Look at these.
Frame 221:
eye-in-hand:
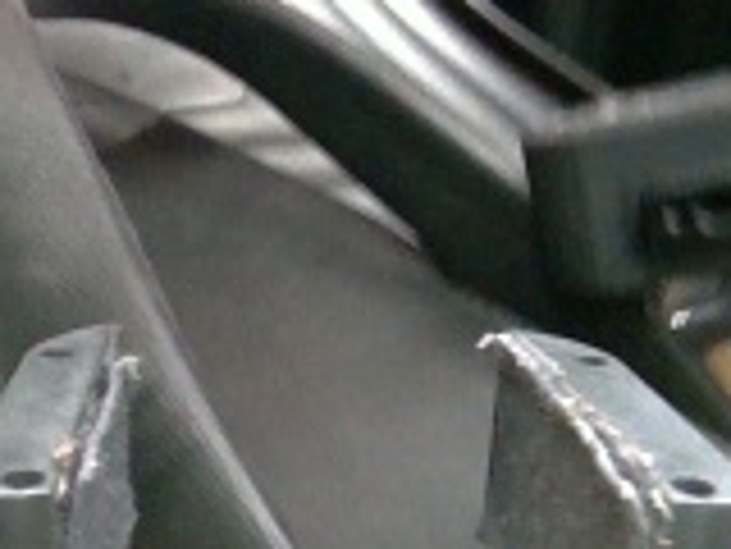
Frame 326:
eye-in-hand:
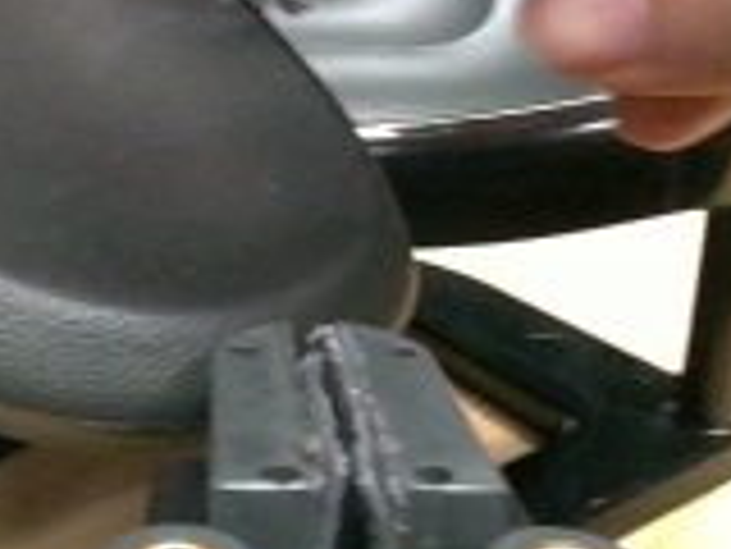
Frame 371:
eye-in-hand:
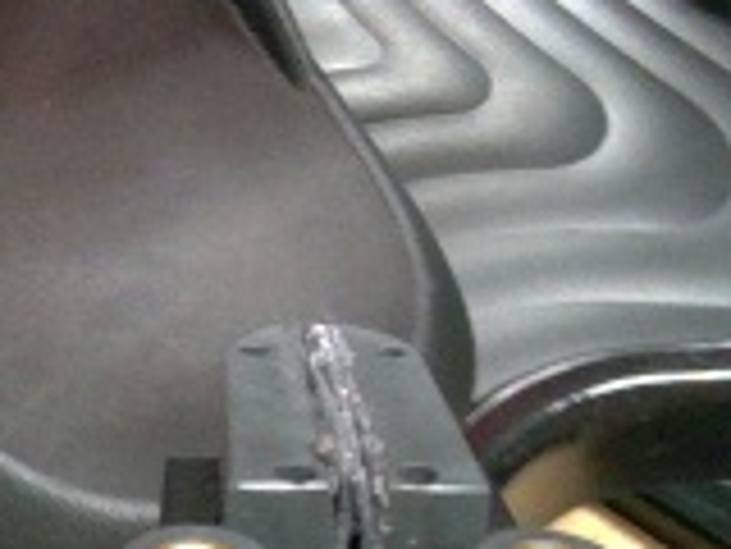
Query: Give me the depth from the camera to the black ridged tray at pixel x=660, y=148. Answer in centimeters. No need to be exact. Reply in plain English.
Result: Roughly 24 cm from the viewpoint.
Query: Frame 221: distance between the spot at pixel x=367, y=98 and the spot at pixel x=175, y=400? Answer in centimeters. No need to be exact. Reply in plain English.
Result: It comes to 10 cm.
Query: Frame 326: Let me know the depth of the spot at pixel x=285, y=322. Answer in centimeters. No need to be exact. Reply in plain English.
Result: Its depth is about 12 cm.
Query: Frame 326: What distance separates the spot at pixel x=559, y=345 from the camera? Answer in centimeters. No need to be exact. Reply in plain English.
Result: Approximately 32 cm.
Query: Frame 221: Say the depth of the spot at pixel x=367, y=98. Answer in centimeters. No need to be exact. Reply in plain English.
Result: The depth is 18 cm.
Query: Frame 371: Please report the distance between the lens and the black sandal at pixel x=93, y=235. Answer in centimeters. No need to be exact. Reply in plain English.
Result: 15 cm from the camera.
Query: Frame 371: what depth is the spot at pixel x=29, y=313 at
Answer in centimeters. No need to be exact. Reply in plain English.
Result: The spot at pixel x=29, y=313 sits about 14 cm away.
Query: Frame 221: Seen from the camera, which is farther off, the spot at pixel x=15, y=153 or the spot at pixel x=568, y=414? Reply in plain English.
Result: Probably the spot at pixel x=15, y=153.
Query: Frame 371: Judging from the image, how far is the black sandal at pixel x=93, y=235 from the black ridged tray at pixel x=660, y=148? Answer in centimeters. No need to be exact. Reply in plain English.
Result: roughly 14 cm
